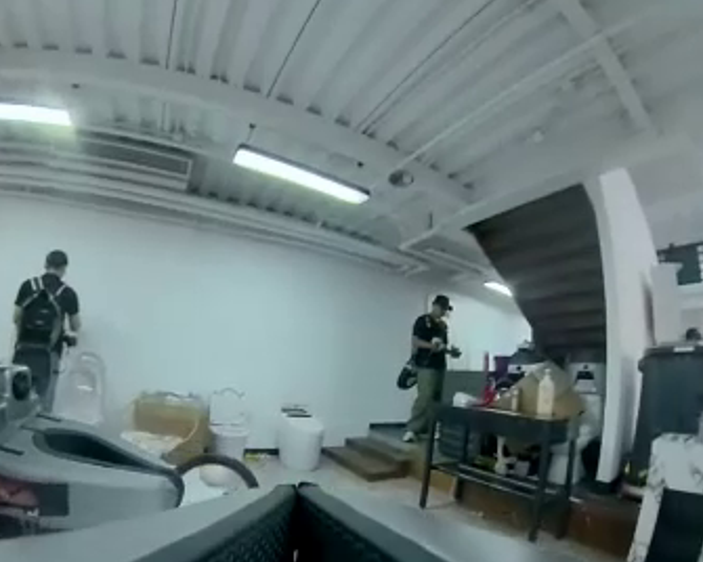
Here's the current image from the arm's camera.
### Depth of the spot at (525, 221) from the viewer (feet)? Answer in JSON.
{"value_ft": 11.2}

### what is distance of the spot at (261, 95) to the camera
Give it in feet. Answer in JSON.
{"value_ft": 6.9}

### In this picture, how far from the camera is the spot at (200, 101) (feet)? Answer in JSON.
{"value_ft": 6.1}

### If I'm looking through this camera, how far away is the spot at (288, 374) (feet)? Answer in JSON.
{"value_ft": 11.2}

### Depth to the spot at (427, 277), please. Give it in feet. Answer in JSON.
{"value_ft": 16.2}

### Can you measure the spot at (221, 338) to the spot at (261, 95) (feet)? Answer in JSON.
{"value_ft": 7.6}

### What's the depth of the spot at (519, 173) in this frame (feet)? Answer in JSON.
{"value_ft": 9.1}

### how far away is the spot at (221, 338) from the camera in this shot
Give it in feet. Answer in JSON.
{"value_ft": 10.1}

